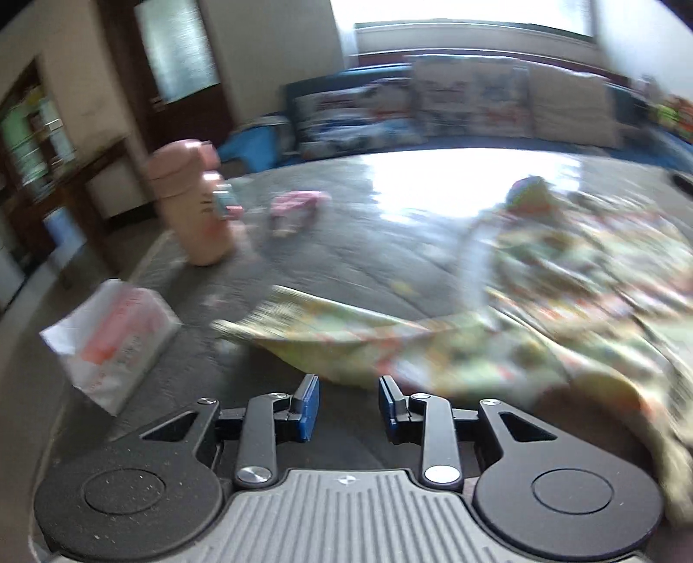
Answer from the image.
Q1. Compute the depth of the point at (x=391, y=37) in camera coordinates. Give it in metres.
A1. It's roughly 1.729 m from the lens.

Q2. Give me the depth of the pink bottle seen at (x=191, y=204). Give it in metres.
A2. It's roughly 0.308 m from the lens.

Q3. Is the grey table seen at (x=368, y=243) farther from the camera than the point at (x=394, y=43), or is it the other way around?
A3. The point at (x=394, y=43) is the farther one.

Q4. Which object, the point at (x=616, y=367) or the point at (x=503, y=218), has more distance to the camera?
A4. The more distant is the point at (x=503, y=218).

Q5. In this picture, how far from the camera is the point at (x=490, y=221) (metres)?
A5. Somewhere near 0.320 m.

